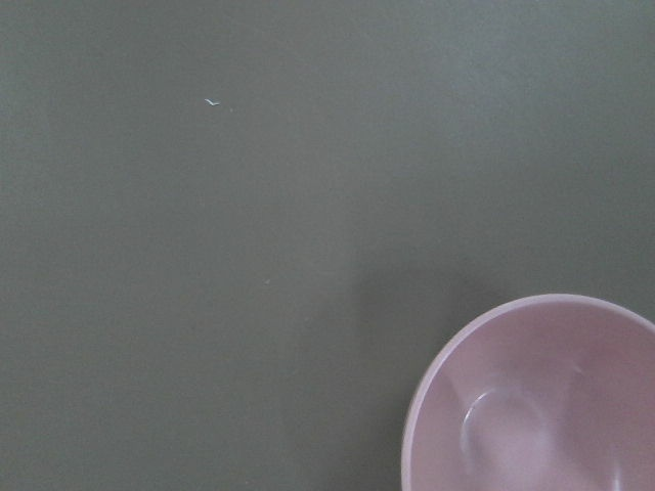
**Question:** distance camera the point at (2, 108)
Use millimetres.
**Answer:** Approx. 247 millimetres

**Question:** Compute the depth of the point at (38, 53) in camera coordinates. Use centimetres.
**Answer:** Approx. 25.5 centimetres

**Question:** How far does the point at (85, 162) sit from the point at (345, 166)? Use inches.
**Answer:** Approx. 5.3 inches

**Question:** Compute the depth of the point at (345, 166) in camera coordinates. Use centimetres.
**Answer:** Approx. 25.3 centimetres

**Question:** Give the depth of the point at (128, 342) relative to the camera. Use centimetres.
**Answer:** Approx. 22.6 centimetres

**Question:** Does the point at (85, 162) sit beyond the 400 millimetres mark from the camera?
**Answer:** Nope

